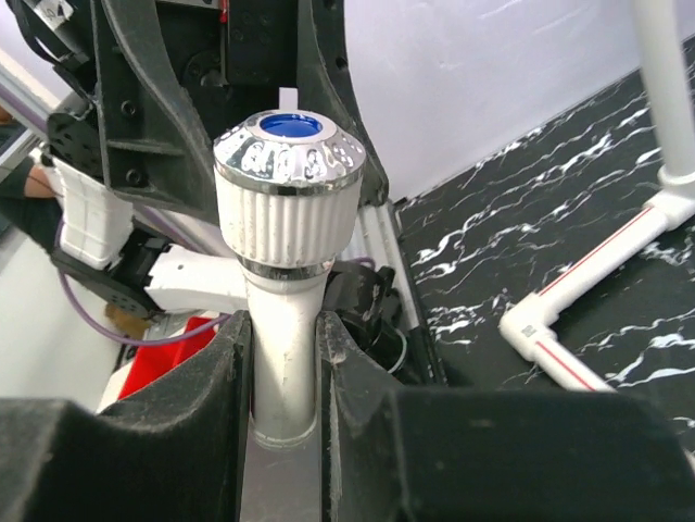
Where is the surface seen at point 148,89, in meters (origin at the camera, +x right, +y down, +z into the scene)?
(-0.078, -0.067, 0.179)

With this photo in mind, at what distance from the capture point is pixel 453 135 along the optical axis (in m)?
0.727

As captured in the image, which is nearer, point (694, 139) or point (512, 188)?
point (694, 139)

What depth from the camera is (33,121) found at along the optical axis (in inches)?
23.16

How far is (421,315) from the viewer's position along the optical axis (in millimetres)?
562

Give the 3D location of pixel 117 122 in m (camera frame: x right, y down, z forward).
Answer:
(-0.099, -0.060, 0.196)

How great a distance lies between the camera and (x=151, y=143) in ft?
0.643

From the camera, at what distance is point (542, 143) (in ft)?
2.068

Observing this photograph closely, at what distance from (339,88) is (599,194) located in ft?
1.322

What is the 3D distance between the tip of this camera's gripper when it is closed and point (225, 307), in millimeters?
366

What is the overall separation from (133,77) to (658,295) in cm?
43.8

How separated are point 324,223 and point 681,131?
0.399 metres

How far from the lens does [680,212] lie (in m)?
0.434

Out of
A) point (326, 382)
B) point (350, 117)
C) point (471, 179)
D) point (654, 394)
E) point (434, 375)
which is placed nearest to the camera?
point (326, 382)

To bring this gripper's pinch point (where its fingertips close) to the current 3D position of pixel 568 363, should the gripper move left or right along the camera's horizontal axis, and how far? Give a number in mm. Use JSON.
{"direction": "right", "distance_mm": 200}

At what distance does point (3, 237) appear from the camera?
85.05 inches

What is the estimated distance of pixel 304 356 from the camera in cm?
13.4

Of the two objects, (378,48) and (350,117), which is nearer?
(350,117)

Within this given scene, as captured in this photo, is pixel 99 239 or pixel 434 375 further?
pixel 434 375

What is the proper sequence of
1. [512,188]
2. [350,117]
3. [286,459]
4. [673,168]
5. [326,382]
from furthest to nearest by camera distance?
1. [512,188]
2. [286,459]
3. [673,168]
4. [350,117]
5. [326,382]

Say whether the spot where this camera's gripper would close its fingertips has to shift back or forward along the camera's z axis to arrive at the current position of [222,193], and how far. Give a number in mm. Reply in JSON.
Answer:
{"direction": "back", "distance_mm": 36}

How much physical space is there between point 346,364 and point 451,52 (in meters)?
0.642

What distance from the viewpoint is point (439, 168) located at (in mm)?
757

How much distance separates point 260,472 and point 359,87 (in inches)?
20.53

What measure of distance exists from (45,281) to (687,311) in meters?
2.568

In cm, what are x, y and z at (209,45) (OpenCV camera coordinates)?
(-6.8, -10.6, 22.7)

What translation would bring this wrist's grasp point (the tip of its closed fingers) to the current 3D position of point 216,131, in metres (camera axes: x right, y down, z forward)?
(-0.046, -0.084, 0.085)
